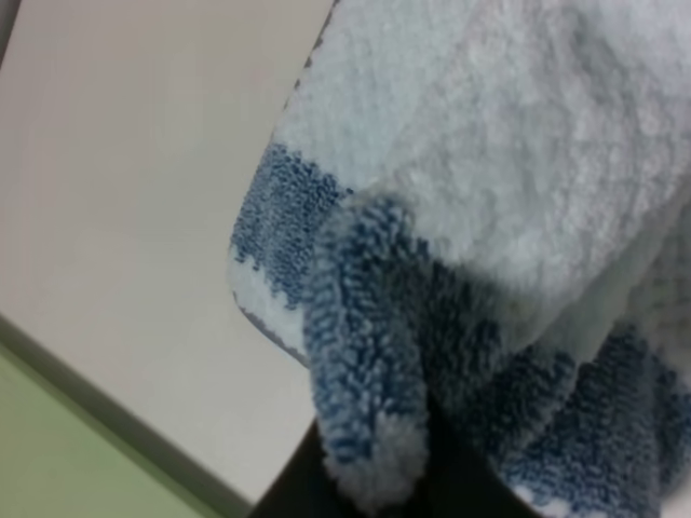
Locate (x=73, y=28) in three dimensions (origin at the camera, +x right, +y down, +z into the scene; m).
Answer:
(-0.124, -0.103, 0.304)

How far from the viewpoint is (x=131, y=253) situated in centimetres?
28.1

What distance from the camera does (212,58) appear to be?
10.32 inches

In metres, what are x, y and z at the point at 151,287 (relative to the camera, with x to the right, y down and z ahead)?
(-0.080, 0.014, 0.275)

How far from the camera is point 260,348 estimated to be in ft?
0.813

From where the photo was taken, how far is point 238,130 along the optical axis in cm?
25.4

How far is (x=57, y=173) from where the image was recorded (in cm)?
30.6

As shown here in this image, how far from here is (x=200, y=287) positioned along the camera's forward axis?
0.262m

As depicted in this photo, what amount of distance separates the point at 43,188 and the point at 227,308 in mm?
122

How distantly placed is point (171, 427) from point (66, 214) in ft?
0.363

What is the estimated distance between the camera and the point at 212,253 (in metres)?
0.260

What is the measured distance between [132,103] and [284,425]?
15.1 cm

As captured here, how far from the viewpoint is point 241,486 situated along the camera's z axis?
0.250 m

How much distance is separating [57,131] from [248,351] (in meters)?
0.146

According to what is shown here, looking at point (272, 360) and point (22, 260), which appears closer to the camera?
point (272, 360)

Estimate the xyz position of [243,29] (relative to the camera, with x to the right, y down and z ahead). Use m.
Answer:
(-0.039, -0.086, 0.254)

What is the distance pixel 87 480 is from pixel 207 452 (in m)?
0.068

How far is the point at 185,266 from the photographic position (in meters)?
0.266

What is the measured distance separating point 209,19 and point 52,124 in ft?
0.330
